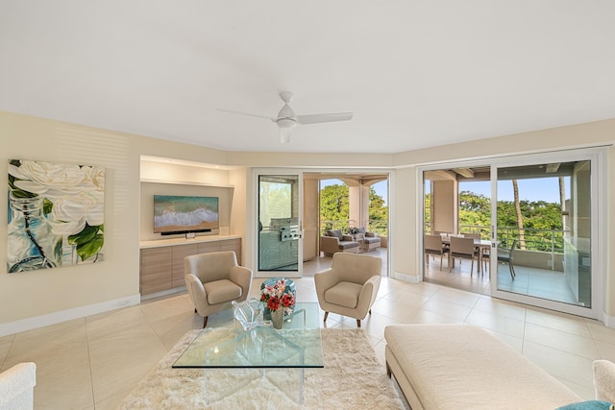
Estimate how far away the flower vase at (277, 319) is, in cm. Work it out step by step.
Edges: (279, 306), (280, 329)
Physical size ≈ 21.2 cm
Apparent size = √((280 − 279)² + (329 − 306)²) = 23 px
Focal length ≈ 250 px
Distance from the camera = focal length × physical size ÷ apparent size = 250 × 21.2 ÷ 23 = 230.4 cm
